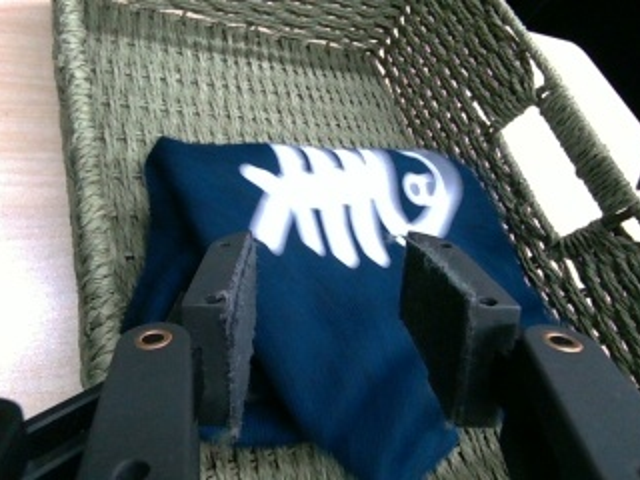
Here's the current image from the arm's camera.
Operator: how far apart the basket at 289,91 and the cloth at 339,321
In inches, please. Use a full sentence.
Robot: The cloth at 339,321 lies at a distance from the basket at 289,91 of about 8.1 in.
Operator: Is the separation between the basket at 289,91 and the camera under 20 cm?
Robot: Nope
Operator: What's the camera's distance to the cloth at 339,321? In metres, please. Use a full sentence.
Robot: The camera is separated from the cloth at 339,321 by 0.190 m.
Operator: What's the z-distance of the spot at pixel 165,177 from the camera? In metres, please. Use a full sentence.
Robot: From the viewpoint of this photo, the spot at pixel 165,177 is 0.186 m away.
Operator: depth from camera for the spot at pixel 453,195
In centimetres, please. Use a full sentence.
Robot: From where the picture was taken, the spot at pixel 453,195 is about 27.4 cm away.
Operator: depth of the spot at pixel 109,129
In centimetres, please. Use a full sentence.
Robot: The depth of the spot at pixel 109,129 is 24.1 cm.
